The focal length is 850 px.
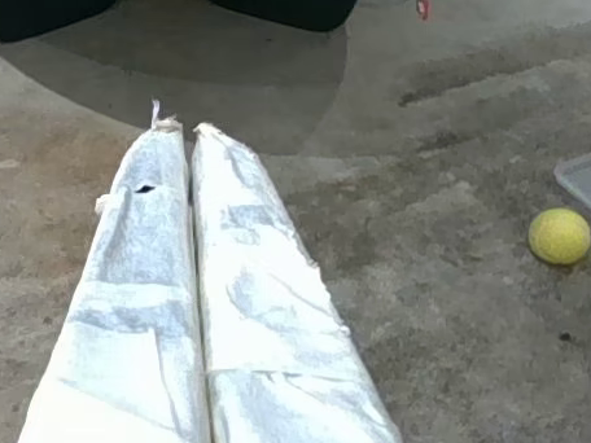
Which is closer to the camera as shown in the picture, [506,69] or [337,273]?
[337,273]

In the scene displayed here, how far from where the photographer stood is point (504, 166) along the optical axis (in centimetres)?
120.0

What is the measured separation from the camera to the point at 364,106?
1237mm

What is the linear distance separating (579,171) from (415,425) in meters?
0.49

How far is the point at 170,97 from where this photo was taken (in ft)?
3.83

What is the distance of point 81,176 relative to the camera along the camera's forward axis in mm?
1027

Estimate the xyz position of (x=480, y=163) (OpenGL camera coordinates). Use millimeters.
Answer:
(234, 77, -1195)

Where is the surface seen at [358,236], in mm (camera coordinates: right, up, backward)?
(68, -18, -1052)

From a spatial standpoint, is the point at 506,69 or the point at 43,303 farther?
the point at 506,69

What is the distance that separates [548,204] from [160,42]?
58.4 cm

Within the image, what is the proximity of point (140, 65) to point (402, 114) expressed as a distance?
0.38 m

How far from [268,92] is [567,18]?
22.67 inches

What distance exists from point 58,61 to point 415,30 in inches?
22.68

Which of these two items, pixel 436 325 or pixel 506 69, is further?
pixel 506 69

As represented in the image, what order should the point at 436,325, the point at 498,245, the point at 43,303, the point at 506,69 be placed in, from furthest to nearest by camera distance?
the point at 506,69, the point at 498,245, the point at 436,325, the point at 43,303

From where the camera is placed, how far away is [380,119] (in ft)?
4.00

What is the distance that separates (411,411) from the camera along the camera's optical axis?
89.4cm

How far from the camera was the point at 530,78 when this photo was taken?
4.468ft

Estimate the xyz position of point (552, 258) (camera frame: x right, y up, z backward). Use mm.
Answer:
(286, -42, -1062)

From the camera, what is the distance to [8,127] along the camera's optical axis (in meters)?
1.06

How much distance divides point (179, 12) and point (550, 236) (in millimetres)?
644

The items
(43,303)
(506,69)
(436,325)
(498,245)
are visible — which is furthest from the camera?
(506,69)

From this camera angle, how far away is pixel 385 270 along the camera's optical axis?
3.361ft
